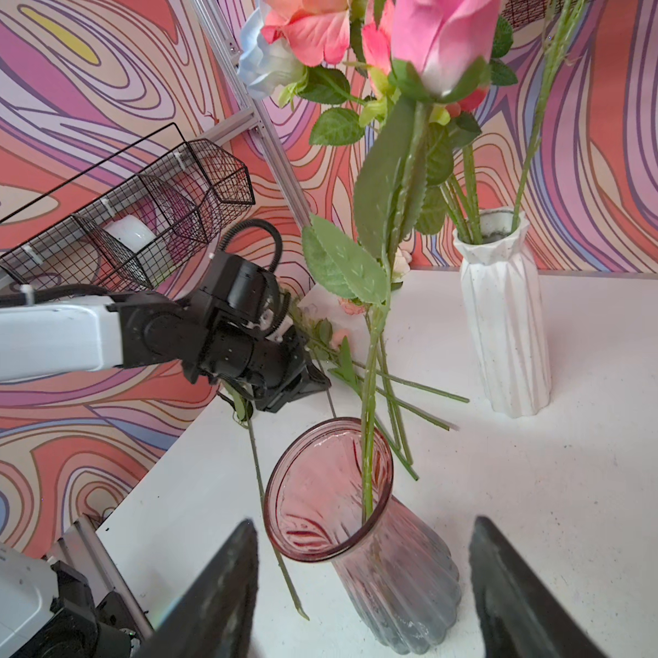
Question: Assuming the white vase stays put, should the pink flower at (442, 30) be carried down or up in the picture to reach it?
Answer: down

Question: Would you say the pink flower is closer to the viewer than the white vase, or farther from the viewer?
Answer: closer

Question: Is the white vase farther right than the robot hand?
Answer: Yes.

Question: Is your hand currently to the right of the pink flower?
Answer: No.

